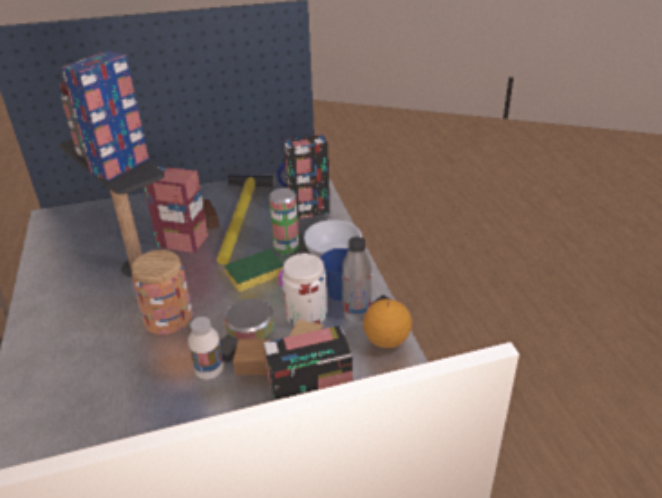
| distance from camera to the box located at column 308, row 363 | 948 mm |
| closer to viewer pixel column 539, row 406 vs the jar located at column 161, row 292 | the jar located at column 161, row 292 |
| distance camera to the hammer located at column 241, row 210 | 1385 mm |
